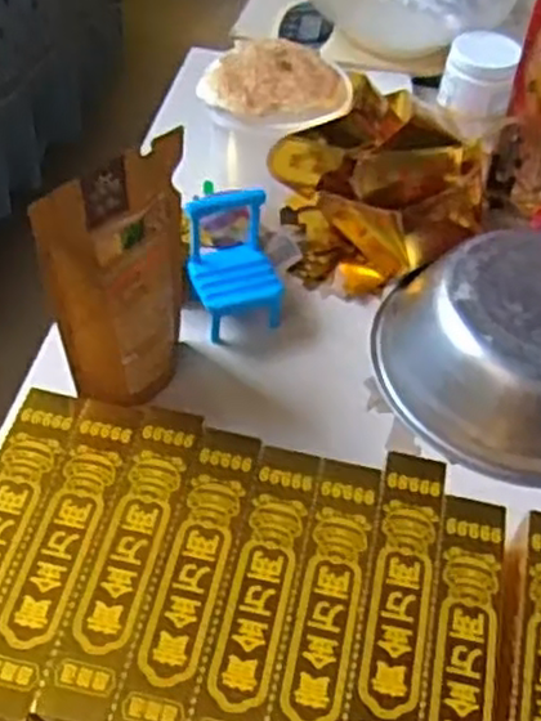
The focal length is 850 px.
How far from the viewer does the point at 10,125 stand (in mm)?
1405

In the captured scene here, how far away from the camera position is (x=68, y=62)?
5.121ft

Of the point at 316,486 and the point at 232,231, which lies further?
the point at 232,231

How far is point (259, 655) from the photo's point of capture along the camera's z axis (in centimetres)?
48.8

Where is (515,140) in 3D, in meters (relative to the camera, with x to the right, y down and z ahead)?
(0.231, -0.204, 0.845)

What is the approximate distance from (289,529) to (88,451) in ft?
0.488

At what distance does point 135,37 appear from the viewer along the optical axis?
2.326 metres

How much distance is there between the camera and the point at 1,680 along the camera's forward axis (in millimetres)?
465

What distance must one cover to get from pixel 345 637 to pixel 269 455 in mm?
143

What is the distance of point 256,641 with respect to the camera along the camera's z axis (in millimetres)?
493

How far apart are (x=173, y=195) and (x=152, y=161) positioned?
1.46 inches

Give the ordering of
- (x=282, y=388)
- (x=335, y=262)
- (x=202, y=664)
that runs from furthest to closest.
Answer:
(x=335, y=262) → (x=282, y=388) → (x=202, y=664)

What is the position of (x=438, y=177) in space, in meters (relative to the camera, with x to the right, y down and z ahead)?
(0.143, -0.154, 0.758)

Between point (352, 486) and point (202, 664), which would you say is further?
point (352, 486)

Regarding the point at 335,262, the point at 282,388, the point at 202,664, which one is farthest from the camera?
the point at 335,262

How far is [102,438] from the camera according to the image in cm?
58.6

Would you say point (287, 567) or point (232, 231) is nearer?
point (287, 567)

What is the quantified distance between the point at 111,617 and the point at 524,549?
0.893 feet

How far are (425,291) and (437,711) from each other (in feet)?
1.147

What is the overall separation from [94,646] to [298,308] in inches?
14.35

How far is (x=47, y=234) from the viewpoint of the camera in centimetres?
53.3

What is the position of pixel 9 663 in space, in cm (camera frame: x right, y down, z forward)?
(-15.1, 17.6, 47.2)

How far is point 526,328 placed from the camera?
25.50 inches
